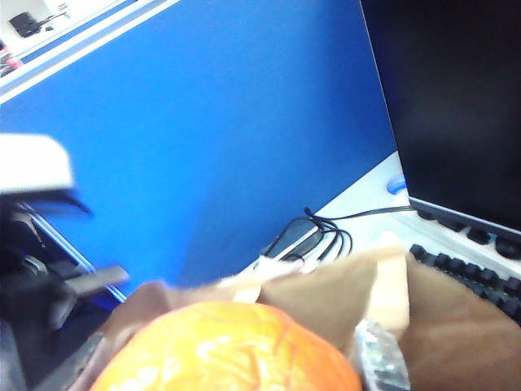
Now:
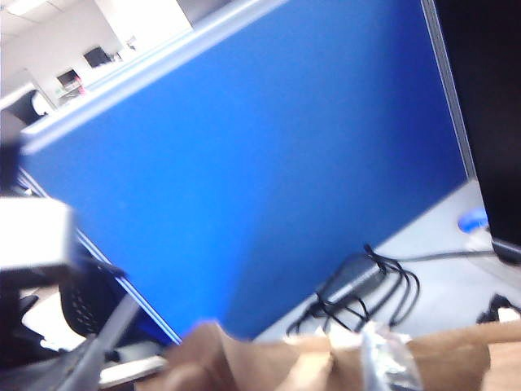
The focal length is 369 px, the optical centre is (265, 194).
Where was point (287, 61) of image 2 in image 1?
[228, 33]
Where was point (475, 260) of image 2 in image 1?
[397, 216]
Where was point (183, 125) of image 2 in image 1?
[126, 96]
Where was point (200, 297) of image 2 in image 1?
[152, 263]
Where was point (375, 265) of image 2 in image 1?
[315, 226]
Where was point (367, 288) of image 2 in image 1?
[308, 247]
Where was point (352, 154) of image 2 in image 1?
[292, 124]
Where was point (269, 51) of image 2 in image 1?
[209, 23]
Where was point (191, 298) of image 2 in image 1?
[143, 264]
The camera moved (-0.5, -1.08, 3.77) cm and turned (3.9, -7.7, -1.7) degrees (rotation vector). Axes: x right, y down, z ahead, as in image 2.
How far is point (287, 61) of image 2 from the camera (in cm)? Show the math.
Same point in image 1: (228, 33)
Lens distortion: small
Corrected for the turn = (228, 33) rotated by (-3.9, 7.7, 1.7) degrees = (282, 62)
Disparity in x = 282 - 287 = -5 px, too small to triangulate
Depth ~ 51.9 cm
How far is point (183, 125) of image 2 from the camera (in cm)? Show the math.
Same point in image 1: (126, 96)
Lens distortion: small
Corrected for the turn = (126, 96) rotated by (-3.9, 7.7, 1.7) degrees = (184, 123)
Disparity in y = 123 - 125 = -2 px, too small to triangulate
Depth ~ 49.4 cm
